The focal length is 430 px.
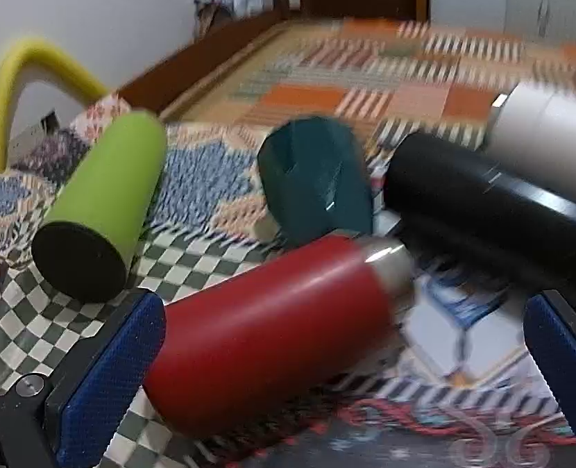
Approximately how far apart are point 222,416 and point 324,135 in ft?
0.554

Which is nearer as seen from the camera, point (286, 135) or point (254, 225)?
point (286, 135)

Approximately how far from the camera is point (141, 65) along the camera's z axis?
1.624 metres

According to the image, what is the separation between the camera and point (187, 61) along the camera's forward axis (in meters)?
0.949

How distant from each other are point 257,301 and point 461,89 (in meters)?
0.849

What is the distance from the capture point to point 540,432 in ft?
0.519

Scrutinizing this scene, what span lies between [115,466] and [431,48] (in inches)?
45.76

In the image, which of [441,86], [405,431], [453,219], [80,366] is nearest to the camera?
[80,366]

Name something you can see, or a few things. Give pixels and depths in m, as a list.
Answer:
- black bottle (542, 223): 0.187 m
- dark teal cup (316, 182): 0.230 m
- green tumbler (100, 212): 0.244 m
- red bottle (270, 330): 0.163 m

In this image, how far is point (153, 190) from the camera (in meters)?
0.331

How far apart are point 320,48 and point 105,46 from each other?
85.6 centimetres

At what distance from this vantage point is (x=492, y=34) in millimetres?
1119

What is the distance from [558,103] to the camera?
0.222 metres

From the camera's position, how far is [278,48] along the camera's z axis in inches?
45.91

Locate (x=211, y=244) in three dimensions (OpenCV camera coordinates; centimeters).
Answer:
(-5.4, 0.8, 29.8)

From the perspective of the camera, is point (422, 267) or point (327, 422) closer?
point (327, 422)

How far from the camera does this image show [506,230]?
0.200 m

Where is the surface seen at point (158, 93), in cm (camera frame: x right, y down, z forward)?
(-29.2, -29.9, 88.2)
